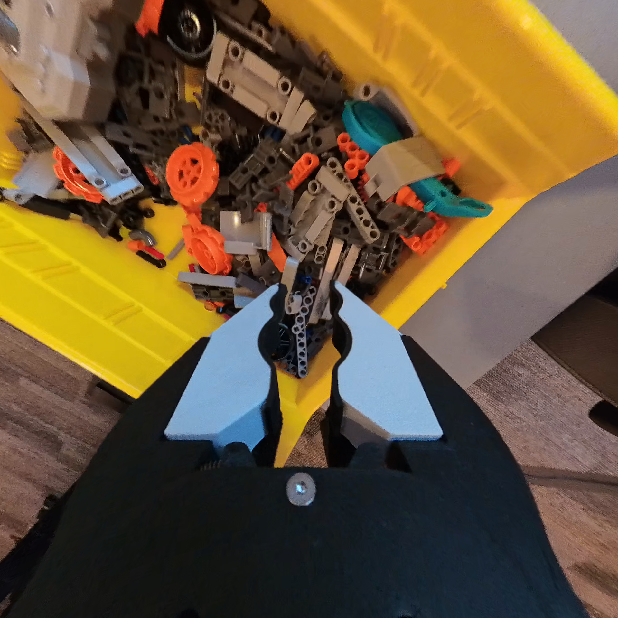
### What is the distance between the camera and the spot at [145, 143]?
about 6.7in

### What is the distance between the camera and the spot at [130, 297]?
about 7.0in

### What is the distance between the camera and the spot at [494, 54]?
about 3.4in

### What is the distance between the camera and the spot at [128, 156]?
about 6.8in

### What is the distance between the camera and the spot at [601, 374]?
about 12.1in

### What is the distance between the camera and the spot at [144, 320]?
about 6.9in

